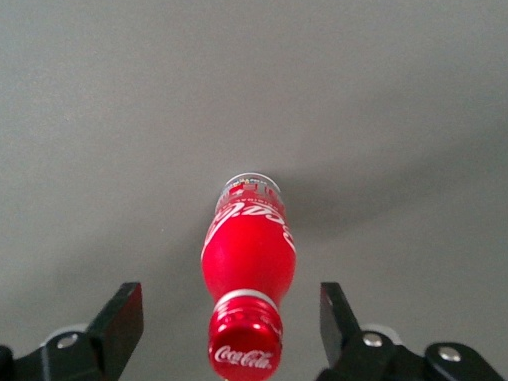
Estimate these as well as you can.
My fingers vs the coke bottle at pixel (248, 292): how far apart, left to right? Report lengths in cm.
right 1
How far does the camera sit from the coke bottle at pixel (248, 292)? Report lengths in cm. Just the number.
15
